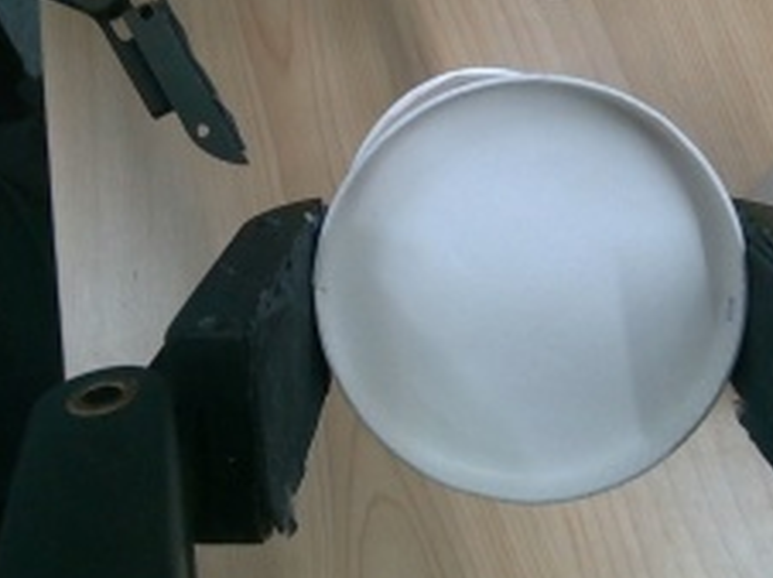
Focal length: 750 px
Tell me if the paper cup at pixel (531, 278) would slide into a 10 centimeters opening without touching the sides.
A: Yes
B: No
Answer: A
